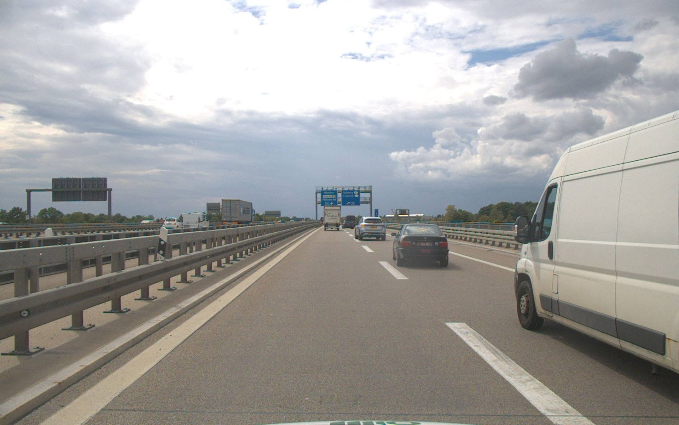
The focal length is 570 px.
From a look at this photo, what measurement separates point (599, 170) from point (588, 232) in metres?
0.65

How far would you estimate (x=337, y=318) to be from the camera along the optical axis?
347 inches

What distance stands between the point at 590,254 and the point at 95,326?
6167 mm

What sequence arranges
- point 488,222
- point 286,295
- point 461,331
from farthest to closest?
1. point 488,222
2. point 286,295
3. point 461,331

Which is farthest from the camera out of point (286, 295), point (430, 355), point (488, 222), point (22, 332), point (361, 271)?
point (488, 222)

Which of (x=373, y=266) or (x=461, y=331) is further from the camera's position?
(x=373, y=266)

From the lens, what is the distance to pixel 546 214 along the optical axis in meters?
7.26

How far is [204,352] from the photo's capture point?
6468mm

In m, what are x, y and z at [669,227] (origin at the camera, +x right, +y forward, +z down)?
(2.70, 4.76, 0.15)

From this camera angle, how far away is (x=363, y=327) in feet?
26.5

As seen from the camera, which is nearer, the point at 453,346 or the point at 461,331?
the point at 453,346

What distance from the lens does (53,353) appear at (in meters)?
6.01

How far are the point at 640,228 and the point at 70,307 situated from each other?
5765 mm

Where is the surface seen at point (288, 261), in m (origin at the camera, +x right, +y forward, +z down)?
(-1.97, 19.81, 1.74)

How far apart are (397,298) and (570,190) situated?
478cm

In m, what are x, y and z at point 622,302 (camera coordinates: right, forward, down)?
(2.67, 5.48, 0.85)

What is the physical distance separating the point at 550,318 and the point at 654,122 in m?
2.94

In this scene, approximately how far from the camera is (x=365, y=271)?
16504mm

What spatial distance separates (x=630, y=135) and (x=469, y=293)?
261 inches

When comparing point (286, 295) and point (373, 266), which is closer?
point (286, 295)

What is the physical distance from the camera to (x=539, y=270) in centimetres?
761

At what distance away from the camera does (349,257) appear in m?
22.1

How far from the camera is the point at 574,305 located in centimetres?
657
